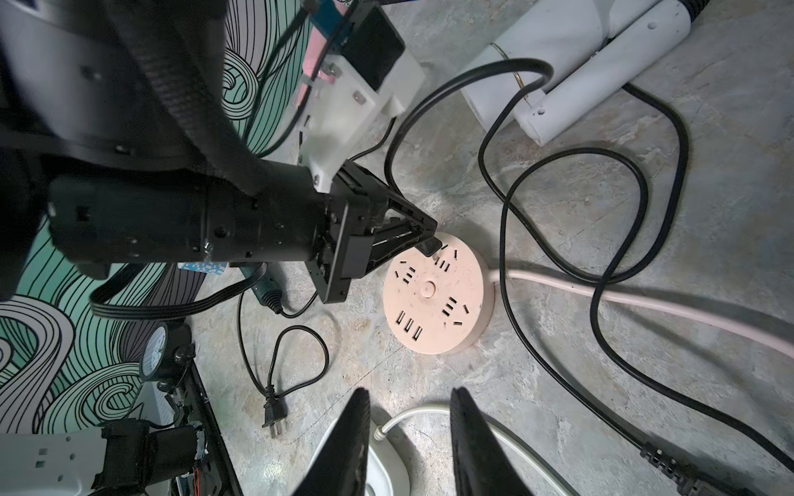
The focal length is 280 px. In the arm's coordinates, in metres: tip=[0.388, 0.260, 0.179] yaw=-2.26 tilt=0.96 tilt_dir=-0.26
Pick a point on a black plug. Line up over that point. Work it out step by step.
Black plug: pixel (430, 248)
Going straight down, the gripper lands at: (512, 381)
Gap right in the picture ~ -0.050 m
Gap up in the picture ~ 0.106 m
Picture right, in the arm's axes = (cos(yaw), sin(yaw)) = (cos(-2.26), sin(-2.26)) = (-0.636, -0.772)
Picture up, in the arm's axes = (-sin(yaw), cos(yaw)) = (0.772, -0.636)
Move = gap right * picture right + gap up * picture up = -0.050 * (-0.636, -0.772) + 0.106 * (0.772, -0.636) = (0.114, -0.029) m
New position = tip + move = (0.388, 0.260) + (0.114, -0.029) = (0.502, 0.231) m
Length of the move = sqrt(0.114**2 + (-0.029)**2) = 0.118 m
Already lined up (within 0.02 m)? 0.118 >= 0.02, so no
